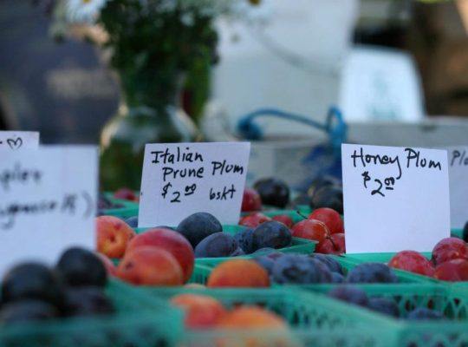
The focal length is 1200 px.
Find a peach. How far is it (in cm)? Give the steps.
Location: (168, 245)
Edges: (139, 234), (194, 259)
Size in pixels = √((194 − 139)² + (259 − 234)²) = 60 px
Physical size ≈ 4.9 cm
Distance = focal length × physical size ÷ size in pixels = 1200 × 4.9 ÷ 60 = 98.0 cm
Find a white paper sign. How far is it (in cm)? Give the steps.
Location: (192, 181)
Edges: (140, 194), (246, 167)
Size in pixels = √((246 − 140)² + (194 − 167)²) = 109 px
Physical size ≈ 10.8 cm
Distance = focal length × physical size ÷ size in pixels = 1200 × 10.8 ÷ 109 = 118.9 cm
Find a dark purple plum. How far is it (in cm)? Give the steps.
Location: (296, 270)
Edges: (273, 268), (330, 275)
Size in pixels = √((330 − 273)² + (275 − 268)²) = 57 px
Physical size ≈ 4.4 cm
Distance = focal length × physical size ÷ size in pixels = 1200 × 4.4 ÷ 57 = 92.6 cm
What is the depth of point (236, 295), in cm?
86.5
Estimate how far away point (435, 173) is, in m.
1.15
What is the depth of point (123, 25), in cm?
170.3
